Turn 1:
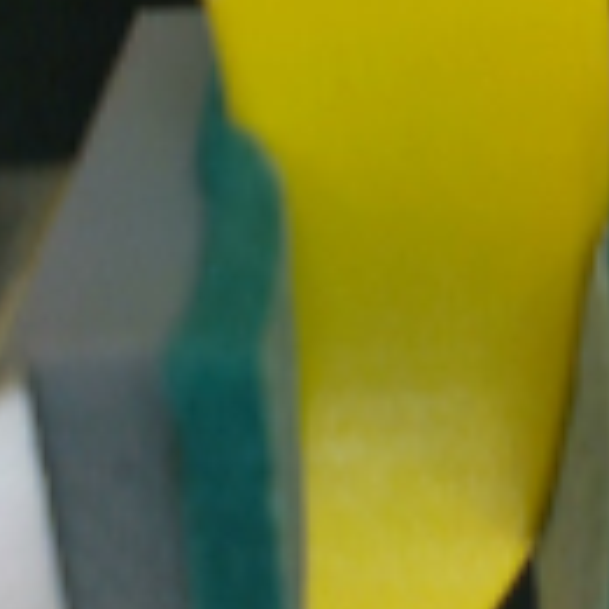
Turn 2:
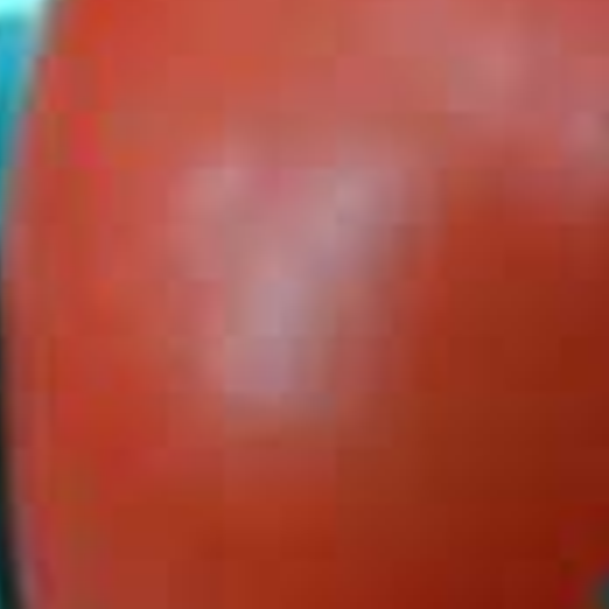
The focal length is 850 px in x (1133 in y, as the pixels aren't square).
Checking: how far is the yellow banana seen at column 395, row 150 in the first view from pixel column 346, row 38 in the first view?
7 millimeters.
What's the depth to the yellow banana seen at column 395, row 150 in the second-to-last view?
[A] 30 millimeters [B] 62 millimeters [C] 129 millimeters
[B] 62 millimeters
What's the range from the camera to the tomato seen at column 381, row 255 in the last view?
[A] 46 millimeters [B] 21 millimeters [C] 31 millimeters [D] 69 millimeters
[A] 46 millimeters
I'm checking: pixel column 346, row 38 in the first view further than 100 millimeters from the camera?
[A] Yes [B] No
[B] No
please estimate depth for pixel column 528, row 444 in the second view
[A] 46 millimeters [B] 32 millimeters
[A] 46 millimeters
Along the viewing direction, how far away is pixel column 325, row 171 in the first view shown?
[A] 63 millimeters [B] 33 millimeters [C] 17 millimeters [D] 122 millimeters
[A] 63 millimeters
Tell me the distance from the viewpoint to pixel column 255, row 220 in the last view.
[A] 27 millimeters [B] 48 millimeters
[B] 48 millimeters
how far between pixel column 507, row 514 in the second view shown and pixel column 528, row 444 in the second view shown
3 millimeters.
